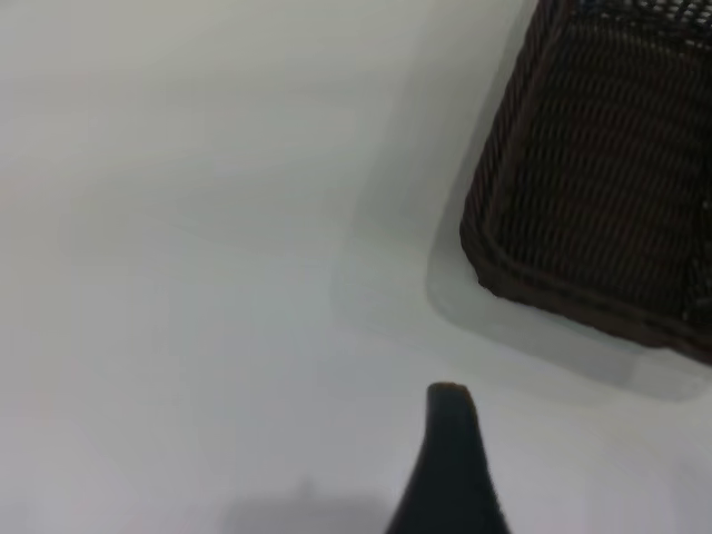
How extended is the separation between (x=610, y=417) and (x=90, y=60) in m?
0.452

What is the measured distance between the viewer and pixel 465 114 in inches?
20.09

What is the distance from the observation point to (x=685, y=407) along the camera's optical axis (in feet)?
1.485

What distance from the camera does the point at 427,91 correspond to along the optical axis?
51.5 centimetres

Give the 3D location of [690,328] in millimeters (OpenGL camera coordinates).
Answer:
(169, -28, -357)

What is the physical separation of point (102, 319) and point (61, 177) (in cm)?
11.1

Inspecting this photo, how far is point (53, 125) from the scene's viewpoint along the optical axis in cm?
50.2

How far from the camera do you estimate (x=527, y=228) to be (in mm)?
459

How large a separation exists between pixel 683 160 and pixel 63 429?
17.80 inches

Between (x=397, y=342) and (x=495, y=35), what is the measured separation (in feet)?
0.831

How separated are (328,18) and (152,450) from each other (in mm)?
343

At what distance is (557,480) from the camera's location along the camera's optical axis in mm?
439

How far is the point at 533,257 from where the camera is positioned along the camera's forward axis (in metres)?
0.452

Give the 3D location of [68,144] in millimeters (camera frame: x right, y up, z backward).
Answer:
(-214, 95, -498)

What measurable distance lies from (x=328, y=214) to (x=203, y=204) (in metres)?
0.090

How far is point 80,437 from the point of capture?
0.441m

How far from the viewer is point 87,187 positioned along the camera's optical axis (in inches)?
19.22

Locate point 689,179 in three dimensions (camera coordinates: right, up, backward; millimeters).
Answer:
(223, 66, -473)
